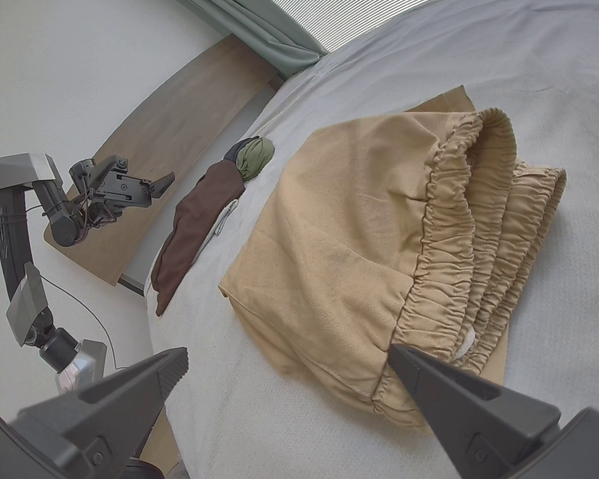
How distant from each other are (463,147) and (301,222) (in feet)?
0.374

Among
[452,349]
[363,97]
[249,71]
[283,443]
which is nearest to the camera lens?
[452,349]

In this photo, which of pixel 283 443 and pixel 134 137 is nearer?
pixel 283 443

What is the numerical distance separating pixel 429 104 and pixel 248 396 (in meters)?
0.313

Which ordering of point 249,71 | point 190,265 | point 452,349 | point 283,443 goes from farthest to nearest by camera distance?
1. point 249,71
2. point 190,265
3. point 283,443
4. point 452,349

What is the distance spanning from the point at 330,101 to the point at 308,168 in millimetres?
299

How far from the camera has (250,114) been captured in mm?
1104

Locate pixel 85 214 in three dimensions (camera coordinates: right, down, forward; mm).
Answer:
(-381, -46, 285)

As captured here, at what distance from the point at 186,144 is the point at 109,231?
0.523m

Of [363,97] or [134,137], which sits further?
[134,137]

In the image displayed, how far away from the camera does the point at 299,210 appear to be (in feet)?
0.582

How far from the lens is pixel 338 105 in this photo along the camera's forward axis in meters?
0.378

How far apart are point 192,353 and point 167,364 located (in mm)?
224

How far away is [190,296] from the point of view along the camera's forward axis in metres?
0.356

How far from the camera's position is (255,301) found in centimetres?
15.9

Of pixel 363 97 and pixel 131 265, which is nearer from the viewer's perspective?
pixel 363 97

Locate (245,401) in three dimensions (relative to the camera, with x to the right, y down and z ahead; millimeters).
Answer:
(-44, 136, 154)

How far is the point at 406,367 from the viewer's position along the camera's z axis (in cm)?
7.5

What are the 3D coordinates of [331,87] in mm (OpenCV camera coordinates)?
(84, -376, 477)

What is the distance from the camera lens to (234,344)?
0.205 metres

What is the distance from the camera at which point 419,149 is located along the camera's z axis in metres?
0.137

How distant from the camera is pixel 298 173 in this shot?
0.757ft

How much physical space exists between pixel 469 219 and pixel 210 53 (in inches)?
56.82
